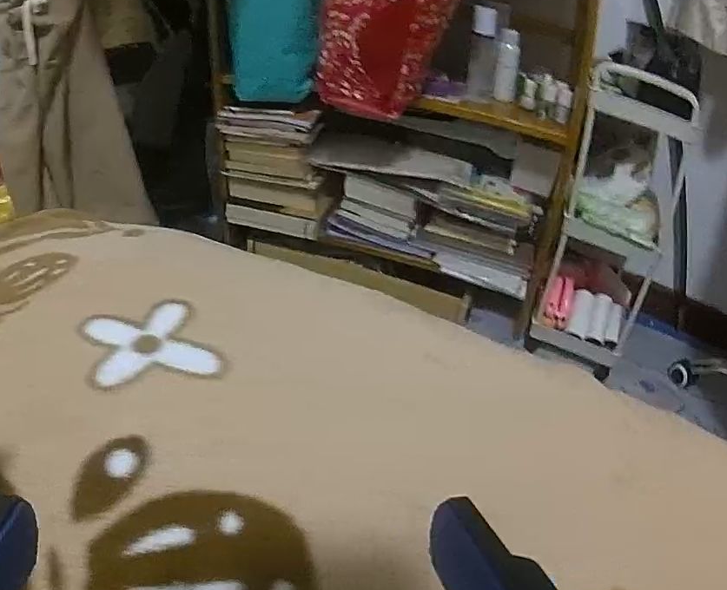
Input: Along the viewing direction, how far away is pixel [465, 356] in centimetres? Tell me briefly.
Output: Somewhere near 37.9 centimetres.
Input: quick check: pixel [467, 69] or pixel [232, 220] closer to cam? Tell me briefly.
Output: That's pixel [467, 69].
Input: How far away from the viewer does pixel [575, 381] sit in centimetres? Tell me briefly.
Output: It's 37.5 centimetres away.
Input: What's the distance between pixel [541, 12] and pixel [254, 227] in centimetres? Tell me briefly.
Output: Best guess: 76.5 centimetres.
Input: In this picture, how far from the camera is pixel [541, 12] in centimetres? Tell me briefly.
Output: Somewhere near 93.6 centimetres.
